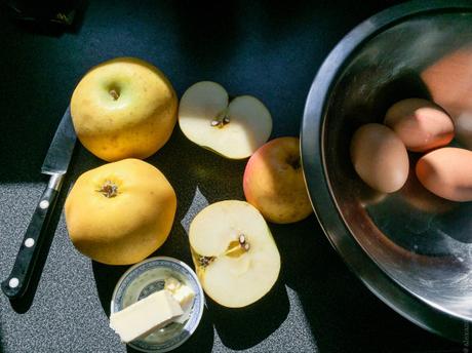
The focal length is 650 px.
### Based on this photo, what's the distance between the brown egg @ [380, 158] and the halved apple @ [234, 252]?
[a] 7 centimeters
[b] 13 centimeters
[b]

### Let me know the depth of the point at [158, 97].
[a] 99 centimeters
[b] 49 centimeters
[b]

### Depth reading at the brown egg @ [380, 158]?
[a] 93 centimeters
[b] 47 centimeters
[b]

